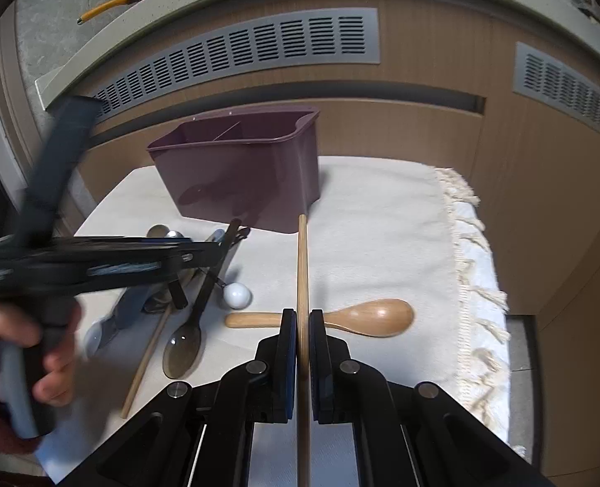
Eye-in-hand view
Input: How much distance separates the camera from the purple caddy (m)? Leave out the unit.
Output: 0.22
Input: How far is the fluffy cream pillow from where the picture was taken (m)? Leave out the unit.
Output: Can't see any fluffy cream pillow.
Input: Next: point (168,326) or the cream cloth at pixel (387,227), which is closer to the camera?
Output: point (168,326)
